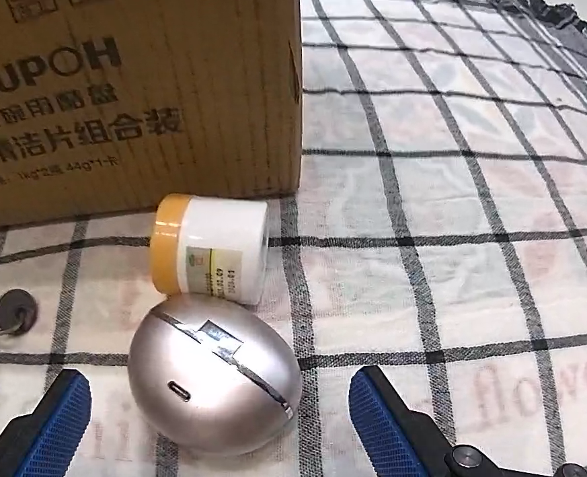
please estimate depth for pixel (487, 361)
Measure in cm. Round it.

15 centimetres or so.

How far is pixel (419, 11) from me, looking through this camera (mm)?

348 millimetres, roughly.

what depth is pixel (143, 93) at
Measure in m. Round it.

Roughly 0.14 metres from the viewpoint.

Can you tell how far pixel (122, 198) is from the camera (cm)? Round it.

18 centimetres from the camera.

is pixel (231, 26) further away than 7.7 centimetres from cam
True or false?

true

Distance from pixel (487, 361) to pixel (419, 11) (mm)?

Close to 334 millimetres.

